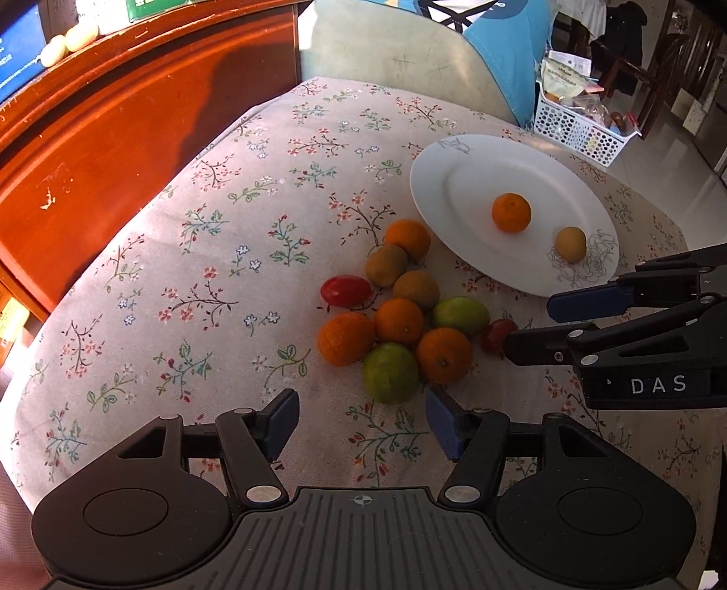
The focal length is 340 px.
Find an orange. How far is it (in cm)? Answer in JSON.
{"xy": [400, 318], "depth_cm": 18.5}
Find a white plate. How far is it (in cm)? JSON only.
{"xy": [458, 177], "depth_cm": 28.1}
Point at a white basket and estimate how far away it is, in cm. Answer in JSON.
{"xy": [556, 124], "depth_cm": 94.9}
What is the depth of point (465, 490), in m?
0.062
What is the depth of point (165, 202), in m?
0.260
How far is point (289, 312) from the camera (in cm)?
21.2
